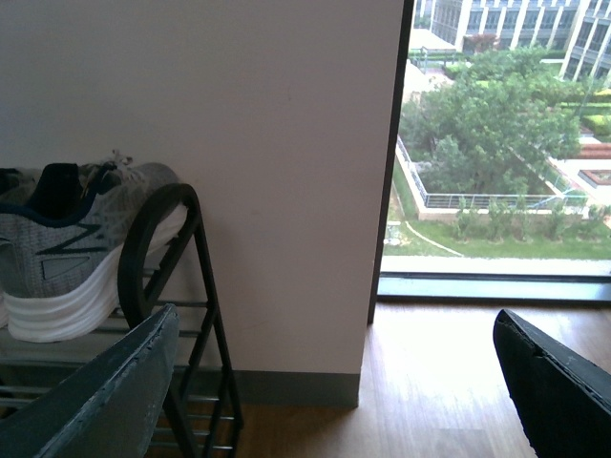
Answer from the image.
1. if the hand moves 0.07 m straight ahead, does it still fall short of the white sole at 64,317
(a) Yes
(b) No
(a) Yes
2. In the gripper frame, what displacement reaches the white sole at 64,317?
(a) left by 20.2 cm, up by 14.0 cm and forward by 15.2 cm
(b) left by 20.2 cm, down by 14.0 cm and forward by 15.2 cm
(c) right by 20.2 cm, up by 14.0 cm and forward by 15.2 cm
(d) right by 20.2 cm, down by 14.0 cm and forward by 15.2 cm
(b) left by 20.2 cm, down by 14.0 cm and forward by 15.2 cm
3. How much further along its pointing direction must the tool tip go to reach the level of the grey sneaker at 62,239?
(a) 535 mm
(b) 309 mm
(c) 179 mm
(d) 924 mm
(c) 179 mm
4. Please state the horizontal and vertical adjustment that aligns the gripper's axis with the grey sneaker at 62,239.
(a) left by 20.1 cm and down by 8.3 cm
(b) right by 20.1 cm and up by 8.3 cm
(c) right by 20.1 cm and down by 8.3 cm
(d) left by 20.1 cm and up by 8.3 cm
(a) left by 20.1 cm and down by 8.3 cm
